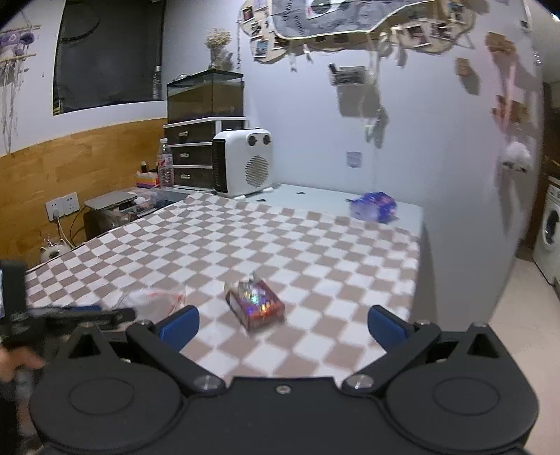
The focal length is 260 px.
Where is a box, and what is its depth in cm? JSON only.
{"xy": [256, 303], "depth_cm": 32.7}
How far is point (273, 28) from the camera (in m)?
0.777
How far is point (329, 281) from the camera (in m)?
0.412
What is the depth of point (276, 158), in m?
1.038
